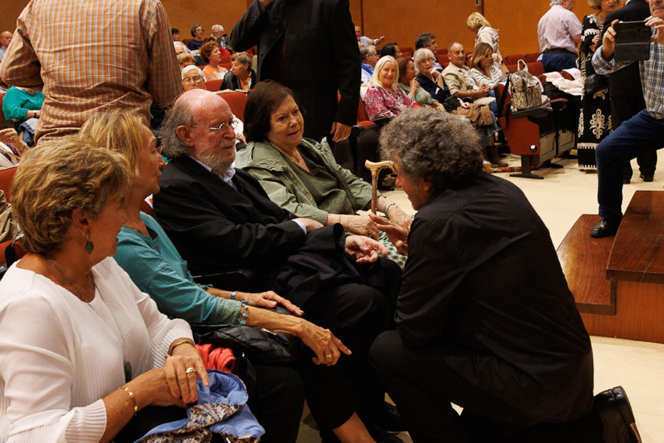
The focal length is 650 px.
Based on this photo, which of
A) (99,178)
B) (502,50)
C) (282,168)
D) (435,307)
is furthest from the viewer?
(502,50)

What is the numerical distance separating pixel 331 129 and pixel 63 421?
2.53 meters

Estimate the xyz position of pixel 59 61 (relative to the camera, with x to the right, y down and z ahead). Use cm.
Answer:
(-100, -59, 237)

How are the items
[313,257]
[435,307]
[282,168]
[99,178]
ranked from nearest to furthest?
[99,178] < [435,307] < [313,257] < [282,168]

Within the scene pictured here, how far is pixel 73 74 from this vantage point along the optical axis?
236 cm

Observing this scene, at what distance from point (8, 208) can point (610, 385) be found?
2250 millimetres

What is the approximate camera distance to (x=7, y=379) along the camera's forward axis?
1.15 m

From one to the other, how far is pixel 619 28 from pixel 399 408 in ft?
8.22

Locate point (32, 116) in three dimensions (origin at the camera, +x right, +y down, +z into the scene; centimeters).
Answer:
(-234, -82, 505)

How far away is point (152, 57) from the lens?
2.43 meters

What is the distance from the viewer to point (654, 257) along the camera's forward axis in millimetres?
2699

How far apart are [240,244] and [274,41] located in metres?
1.70

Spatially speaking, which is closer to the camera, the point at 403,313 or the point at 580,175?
the point at 403,313

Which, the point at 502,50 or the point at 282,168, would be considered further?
the point at 502,50

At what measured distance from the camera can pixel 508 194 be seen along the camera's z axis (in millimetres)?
1648

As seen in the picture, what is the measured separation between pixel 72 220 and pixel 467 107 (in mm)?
5402

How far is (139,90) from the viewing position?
2453 mm

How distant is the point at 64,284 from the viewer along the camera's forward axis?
1.32 m

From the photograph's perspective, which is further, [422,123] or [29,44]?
[29,44]

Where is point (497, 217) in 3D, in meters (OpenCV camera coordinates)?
(0.41, -0.01, 1.60)

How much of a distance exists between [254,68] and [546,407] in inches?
209

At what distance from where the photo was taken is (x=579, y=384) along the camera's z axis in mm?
1656

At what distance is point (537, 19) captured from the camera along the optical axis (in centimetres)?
1271
